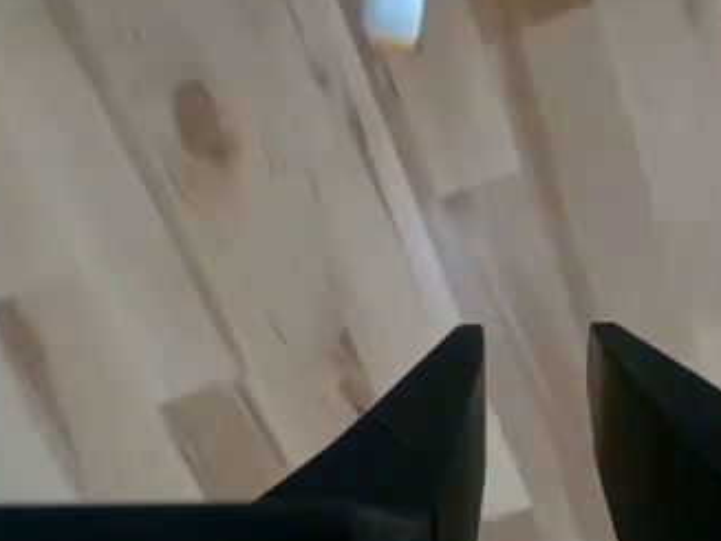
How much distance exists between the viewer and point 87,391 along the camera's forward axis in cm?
32.0

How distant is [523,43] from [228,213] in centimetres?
13.0

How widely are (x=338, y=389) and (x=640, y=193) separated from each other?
0.485 ft

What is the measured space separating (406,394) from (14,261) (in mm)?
263

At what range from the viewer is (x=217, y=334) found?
305 millimetres

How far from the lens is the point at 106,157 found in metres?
0.29

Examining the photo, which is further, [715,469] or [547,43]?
[547,43]

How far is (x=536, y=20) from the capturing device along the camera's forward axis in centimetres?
25.0

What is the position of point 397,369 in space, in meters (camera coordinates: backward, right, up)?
(-0.303, 0.017, -0.041)

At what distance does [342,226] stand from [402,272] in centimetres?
3.0

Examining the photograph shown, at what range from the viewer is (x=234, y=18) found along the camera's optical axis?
0.26m

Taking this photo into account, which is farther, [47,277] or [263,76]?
[47,277]

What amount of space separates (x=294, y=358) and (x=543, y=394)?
105 millimetres

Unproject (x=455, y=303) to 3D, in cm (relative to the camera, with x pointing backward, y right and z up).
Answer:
(-29.0, 3.9, -1.3)

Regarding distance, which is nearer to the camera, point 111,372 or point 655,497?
point 655,497

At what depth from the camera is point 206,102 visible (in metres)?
0.27

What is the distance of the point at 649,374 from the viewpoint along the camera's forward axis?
82 mm

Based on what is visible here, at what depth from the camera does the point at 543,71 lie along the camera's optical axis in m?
0.26

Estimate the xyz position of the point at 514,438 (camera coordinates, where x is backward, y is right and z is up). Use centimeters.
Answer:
(-30.8, 6.8, -7.3)

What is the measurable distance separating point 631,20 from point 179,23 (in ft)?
0.54

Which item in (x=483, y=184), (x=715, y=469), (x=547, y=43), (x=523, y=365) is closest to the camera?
(x=715, y=469)

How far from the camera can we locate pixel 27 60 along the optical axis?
0.28m

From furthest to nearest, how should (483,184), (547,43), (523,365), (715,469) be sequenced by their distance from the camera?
(523,365)
(483,184)
(547,43)
(715,469)
